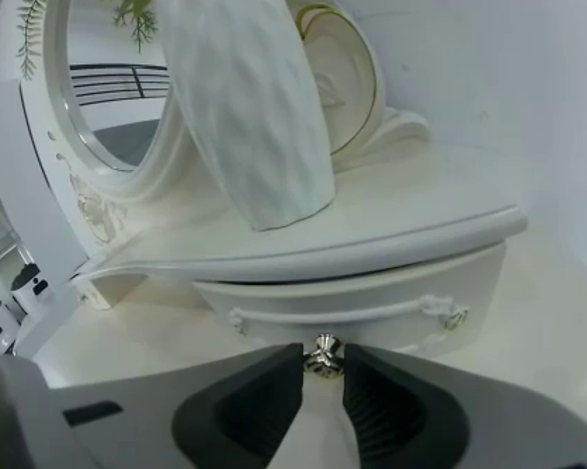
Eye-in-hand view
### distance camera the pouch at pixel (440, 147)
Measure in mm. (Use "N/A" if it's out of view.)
N/A

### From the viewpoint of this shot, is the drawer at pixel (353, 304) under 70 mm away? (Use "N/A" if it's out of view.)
nope

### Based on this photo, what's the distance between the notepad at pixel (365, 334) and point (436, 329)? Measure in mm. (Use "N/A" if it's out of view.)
N/A

